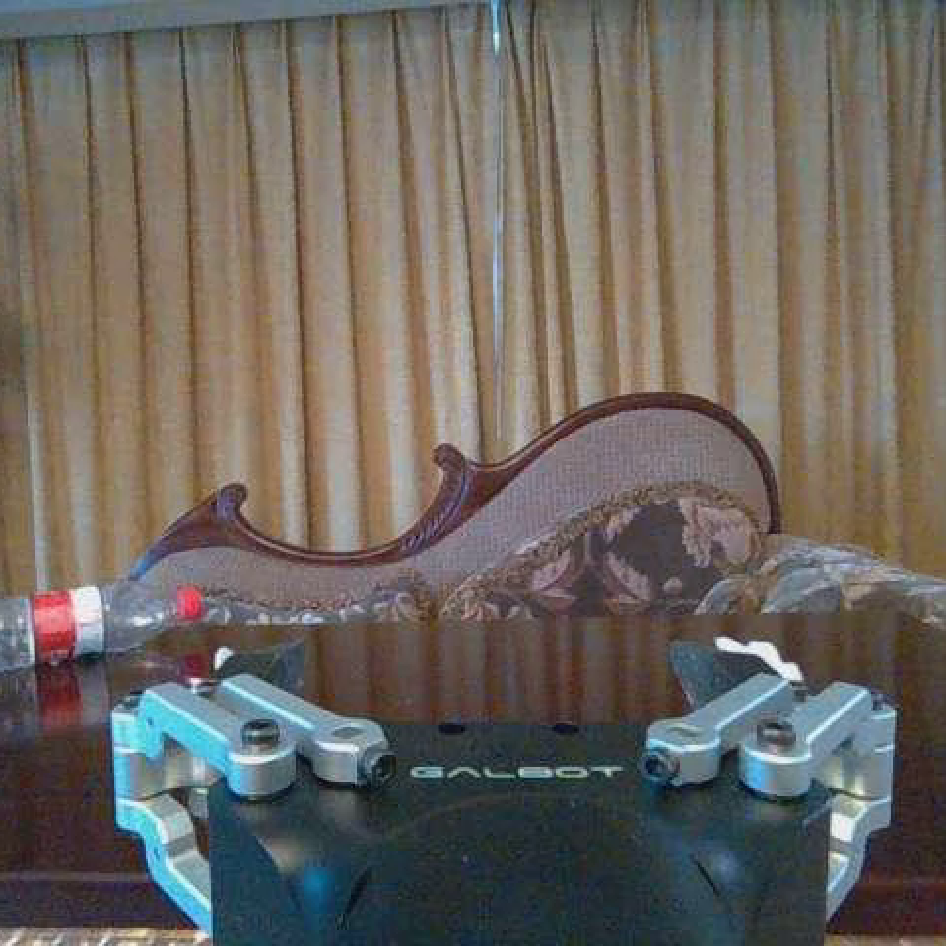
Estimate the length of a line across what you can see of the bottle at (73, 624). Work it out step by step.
Real span: about 5.6 cm
Opposite edges: (69, 590), (77, 654)
Apparent span = sqrt((77 - 69)^2 + (654 - 590)^2) = 64 px
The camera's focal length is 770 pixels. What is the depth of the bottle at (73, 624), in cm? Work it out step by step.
Depth = focal length * real span / apparent span = 770 * 5.6 / 64 = 67.4 cm
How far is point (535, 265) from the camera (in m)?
2.43
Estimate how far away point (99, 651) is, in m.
0.68
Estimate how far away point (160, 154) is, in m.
2.49
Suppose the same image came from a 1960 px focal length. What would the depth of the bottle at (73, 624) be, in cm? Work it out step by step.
Depth = focal length * real span / apparent span = 1960 * 5.6 / 64 = 171.5 cm
